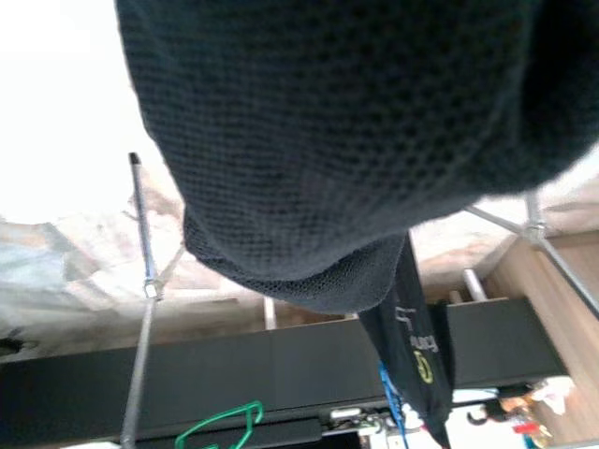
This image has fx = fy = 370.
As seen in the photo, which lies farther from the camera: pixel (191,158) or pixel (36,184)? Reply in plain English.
The farther one is pixel (36,184).
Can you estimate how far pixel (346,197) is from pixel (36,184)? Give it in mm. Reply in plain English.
Straight line: 1254 millimeters.
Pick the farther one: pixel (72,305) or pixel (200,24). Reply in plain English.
Pixel (72,305) is further away.
